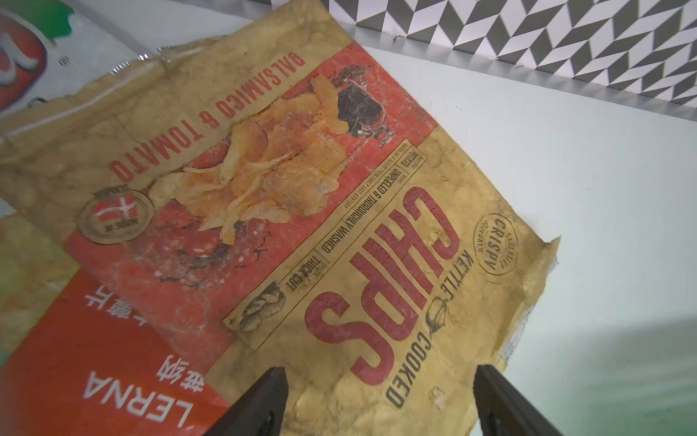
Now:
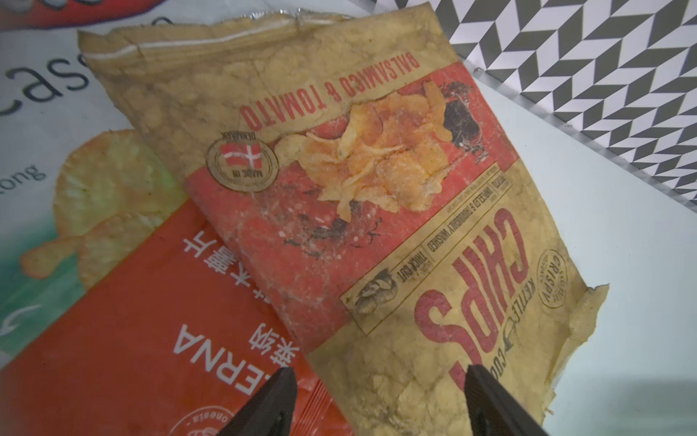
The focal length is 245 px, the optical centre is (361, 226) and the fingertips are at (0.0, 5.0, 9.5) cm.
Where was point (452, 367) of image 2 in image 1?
[354, 363]
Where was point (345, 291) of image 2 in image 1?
[228, 313]
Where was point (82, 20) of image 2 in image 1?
out of view
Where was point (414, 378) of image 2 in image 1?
[311, 382]
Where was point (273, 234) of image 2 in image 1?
[149, 276]
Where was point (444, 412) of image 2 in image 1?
[348, 408]
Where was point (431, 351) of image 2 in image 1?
[327, 352]
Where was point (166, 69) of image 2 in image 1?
[37, 149]
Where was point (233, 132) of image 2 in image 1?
[104, 189]
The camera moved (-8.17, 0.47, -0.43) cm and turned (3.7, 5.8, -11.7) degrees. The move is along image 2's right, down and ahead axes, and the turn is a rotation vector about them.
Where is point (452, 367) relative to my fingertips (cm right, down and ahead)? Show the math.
In image 1: (354, 363)
Lens distortion: small
With the camera's turn undone = (354, 363) rotated by (-3.7, -5.8, 11.7) degrees = (297, 379)
Disparity in x = 297 - 452 = -155 px
Pixels from centre = 297 - 361 = -64 px
Depth = (focal length * move right - pixels from centre * move ahead) / disparity = (245 * (-8.17) - (-64) * (-0.43)) / (-155) = (-2001.65 - 27.52) / (-155) = -2029.17 / (-155) = 13.1 cm
Right of the camera ≈ 4.9 cm
Down from the camera ≈ 7.0 cm
From the fingertips = (right, down, depth) - fingertips = (4.9, 7.0, 13.1) - (0.0, 5.0, 9.5) = (4.9, 2.0, 3.6) cm
If I closed now, would that point be between the fingertips? no
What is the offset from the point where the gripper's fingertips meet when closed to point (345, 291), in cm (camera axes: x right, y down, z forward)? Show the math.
In image 1: (228, 313)
Lens distortion: small
With the camera's turn undone = (228, 313) rotated by (-3.7, -5.8, 11.7) degrees = (172, 303)
Disparity in x = 172 - 345 = -173 px
Pixels from centre = 172 - 361 = -189 px
Depth = (focal length * move right - pixels from centre * move ahead) / disparity = (245 * (-8.17) - (-189) * (-0.43)) / (-173) = (-2001.65 - 81.27) / (-173) = -2082.92 / (-173) = 12.0 cm
Right of the camera ≈ -0.8 cm
Down from the camera ≈ 3.0 cm
From the fingertips = (right, down, depth) - fingertips = (-0.8, 3.0, 12.0) - (0.0, 5.0, 9.5) = (-0.8, -2.0, 2.5) cm
If I closed now, would that point be between the fingertips? no
